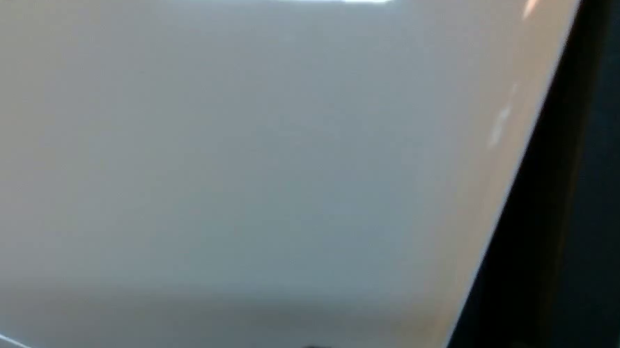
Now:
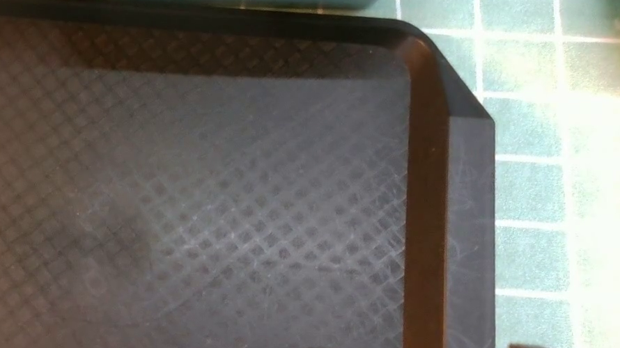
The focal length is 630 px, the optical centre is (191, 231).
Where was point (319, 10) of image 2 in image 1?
out of view
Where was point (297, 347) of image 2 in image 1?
[340, 273]
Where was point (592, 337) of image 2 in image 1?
out of view
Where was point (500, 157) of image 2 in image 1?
out of view
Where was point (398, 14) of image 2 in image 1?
out of view
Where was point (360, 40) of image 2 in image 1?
out of view
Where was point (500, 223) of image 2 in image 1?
out of view
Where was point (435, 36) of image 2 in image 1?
out of view
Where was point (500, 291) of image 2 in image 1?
out of view
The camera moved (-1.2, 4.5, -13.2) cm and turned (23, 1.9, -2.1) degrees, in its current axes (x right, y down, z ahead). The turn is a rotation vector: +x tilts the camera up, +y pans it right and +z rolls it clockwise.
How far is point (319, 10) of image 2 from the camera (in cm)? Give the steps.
In image 1: out of view, so can't triangulate
Depth by eye ≈ 39.4 cm
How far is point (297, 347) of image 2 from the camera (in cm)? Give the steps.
In image 1: (340, 273)
Lens distortion: small
Corrected for the turn = (340, 273) rotated by (-23, -1.9, 2.1) degrees = (327, 554)
Shift in y = 554 - 347 = 207 px
Pixels from centre = 554 - 231 = 323 px
Depth = (focal length · move down - pixels from centre · move ahead) / shift = (630 · 4.5 - 323 · (-13.2)) / 207 = (2835 - (-4263.6)) / 207 = 7098.6 / 207 = 34.3 cm
